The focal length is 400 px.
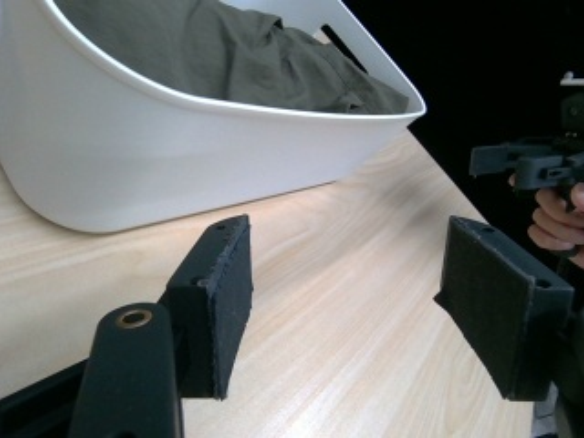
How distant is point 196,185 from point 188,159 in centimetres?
2.9

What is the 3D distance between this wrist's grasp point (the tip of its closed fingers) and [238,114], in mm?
67

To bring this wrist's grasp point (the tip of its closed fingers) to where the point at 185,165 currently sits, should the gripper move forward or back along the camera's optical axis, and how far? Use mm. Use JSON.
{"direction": "forward", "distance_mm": 51}

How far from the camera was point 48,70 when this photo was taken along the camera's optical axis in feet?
0.417

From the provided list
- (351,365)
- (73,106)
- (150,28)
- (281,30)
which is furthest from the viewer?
(281,30)

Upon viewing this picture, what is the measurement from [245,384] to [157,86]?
0.138 meters

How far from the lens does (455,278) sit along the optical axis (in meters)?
0.093

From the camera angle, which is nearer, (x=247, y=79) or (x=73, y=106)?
(x=73, y=106)

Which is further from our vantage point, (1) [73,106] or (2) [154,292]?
(2) [154,292]

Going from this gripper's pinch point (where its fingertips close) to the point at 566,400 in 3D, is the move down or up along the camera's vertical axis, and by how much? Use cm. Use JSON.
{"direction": "down", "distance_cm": 2.2}

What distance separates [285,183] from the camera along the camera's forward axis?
0.263 m

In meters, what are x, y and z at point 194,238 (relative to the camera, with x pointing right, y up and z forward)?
(-0.054, -0.011, 0.224)

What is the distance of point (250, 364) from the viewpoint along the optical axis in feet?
0.650

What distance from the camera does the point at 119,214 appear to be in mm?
177

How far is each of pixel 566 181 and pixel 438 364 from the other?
0.185 m

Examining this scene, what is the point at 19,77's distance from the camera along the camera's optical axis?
13.9 cm

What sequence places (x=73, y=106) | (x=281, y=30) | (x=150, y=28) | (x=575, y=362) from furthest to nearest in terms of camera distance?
1. (x=281, y=30)
2. (x=150, y=28)
3. (x=73, y=106)
4. (x=575, y=362)

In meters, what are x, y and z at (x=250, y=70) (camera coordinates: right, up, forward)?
(-0.027, 0.098, 0.262)

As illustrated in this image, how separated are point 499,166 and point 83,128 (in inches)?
13.20

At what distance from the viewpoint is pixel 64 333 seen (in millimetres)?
160

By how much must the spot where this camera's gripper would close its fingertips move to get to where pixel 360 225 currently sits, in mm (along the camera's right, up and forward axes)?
(42, 2, 221)

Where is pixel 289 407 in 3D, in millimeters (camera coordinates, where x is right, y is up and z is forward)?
(-1, -93, 195)

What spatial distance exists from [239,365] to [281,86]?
0.622 feet

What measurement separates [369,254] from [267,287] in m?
0.112

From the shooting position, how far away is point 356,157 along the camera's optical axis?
29.8 cm

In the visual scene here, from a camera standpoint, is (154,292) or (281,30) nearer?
(154,292)

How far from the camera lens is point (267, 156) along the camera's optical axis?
0.648ft
